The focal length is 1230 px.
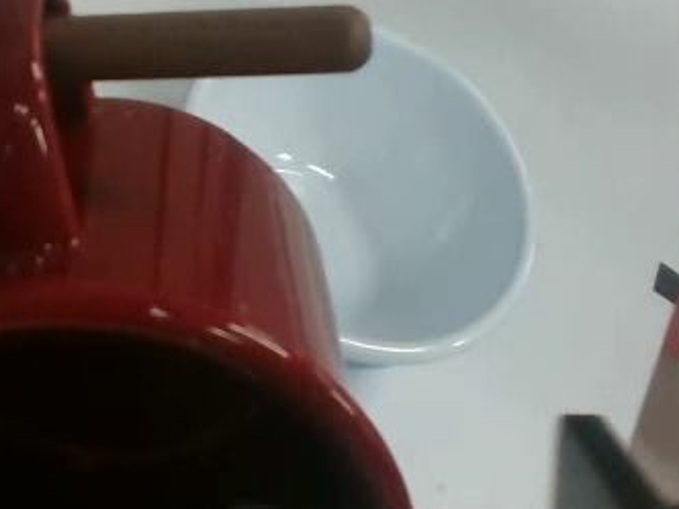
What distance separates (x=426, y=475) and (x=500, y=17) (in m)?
0.25

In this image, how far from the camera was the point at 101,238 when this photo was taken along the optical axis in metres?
0.17

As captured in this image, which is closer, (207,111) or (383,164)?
(207,111)

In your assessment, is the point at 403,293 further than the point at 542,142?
No

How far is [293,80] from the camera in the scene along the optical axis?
0.50 meters

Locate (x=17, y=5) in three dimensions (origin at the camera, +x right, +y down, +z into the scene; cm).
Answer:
(-4.6, -3.5, 17.3)

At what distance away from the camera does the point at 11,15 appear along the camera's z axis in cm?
17.0

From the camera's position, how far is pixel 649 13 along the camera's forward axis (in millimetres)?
664

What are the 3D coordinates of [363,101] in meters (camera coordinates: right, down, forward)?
(0.010, -0.062, 0.503)

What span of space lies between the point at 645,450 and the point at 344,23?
1156 mm

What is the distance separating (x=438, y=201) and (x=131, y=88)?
0.13m

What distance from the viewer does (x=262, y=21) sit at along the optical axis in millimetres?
172

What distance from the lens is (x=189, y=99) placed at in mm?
443

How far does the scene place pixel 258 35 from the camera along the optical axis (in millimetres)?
171

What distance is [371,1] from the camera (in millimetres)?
590

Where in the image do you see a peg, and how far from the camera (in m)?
[213, 41], 0.171 m

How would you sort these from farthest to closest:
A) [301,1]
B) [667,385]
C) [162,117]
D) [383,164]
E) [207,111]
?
[667,385], [301,1], [383,164], [207,111], [162,117]

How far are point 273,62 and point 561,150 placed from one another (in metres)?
0.44
